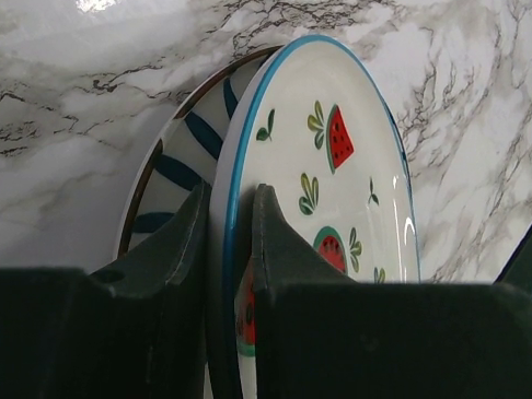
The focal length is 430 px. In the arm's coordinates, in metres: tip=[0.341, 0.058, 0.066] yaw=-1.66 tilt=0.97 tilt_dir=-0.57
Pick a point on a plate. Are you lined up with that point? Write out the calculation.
Plate: at (312, 133)
Going straight down, the gripper lands at: (186, 182)
Gap right in the picture ≈ 0.052 m
Gap up in the picture ≈ 0.020 m
Picture right, in the arm's axes = (cos(yaw), sin(yaw)) = (cos(-1.66), sin(-1.66)) = (-0.089, -0.996)
Picture up, in the arm's axes = (-sin(yaw), cos(yaw)) = (0.996, -0.089)
Move = gap right · picture right + gap up · picture up = 0.052 · (-0.089, -0.996) + 0.020 · (0.996, -0.089) = (0.015, -0.054) m
New position = tip + move = (0.341, 0.058) + (0.015, -0.054) = (0.356, 0.004) m
Length of the move = √(0.015² + (-0.054)²) = 0.056 m
Lined up (within 0.02 m)? 0.056 ≥ 0.02, so no
